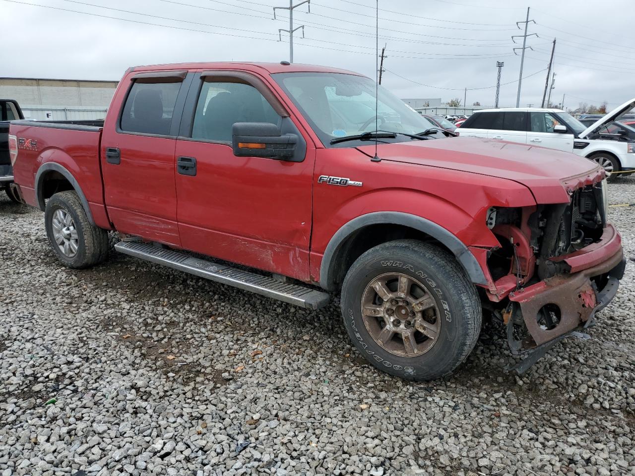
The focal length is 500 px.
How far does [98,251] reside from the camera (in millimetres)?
5277

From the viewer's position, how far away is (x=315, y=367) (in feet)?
11.5

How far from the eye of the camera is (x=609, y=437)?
2.75m

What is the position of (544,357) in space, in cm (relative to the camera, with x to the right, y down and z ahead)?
(162, 86, 355)

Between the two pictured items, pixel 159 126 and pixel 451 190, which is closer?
pixel 451 190

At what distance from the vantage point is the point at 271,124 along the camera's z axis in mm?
3312

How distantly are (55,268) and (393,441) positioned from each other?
4404 millimetres

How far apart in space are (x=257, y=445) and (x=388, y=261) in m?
1.32

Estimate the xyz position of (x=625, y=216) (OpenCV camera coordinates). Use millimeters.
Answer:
(5192, -363, 8359)

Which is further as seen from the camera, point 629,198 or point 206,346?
point 629,198

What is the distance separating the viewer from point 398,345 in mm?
3285

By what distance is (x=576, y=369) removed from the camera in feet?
11.1

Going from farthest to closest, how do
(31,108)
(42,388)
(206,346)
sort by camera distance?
1. (31,108)
2. (206,346)
3. (42,388)

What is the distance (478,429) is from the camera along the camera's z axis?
2.84m

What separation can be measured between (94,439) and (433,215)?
2.28m

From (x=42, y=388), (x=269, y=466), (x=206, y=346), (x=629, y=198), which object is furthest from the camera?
(x=629, y=198)

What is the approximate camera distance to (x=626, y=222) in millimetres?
7852

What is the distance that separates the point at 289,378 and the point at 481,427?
126cm

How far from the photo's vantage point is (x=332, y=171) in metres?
3.28

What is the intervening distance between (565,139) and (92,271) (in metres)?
10.5

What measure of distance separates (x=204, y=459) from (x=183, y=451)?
0.45 ft

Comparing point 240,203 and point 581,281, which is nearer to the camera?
point 581,281

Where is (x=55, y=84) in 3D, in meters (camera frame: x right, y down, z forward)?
(-22.91, -13.46, 43.38)
